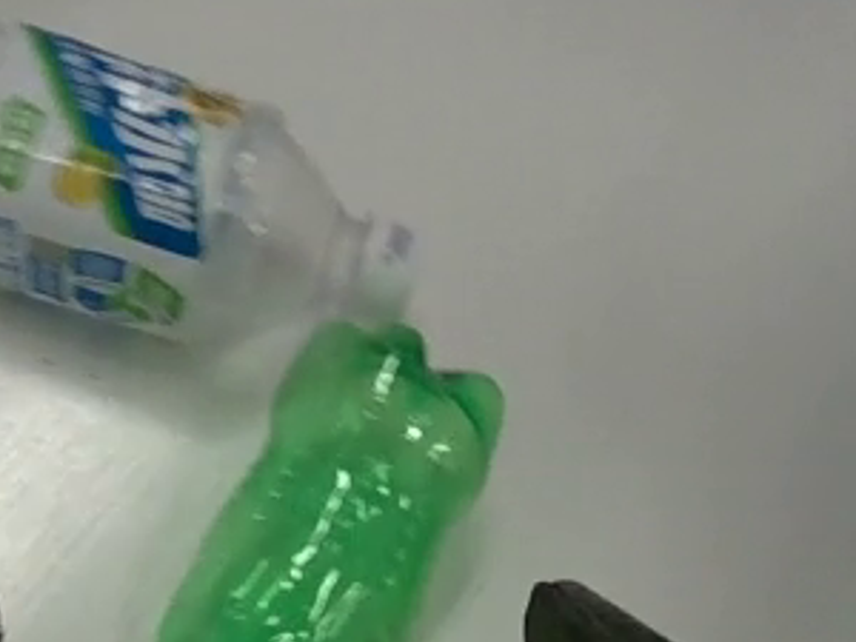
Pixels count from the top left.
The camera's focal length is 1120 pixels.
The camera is 315mm above the table.
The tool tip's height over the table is 170mm.
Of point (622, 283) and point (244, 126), point (622, 283) is lower.
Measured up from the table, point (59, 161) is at 63mm.
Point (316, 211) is 50mm above the table.
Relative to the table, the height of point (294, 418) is 47mm.
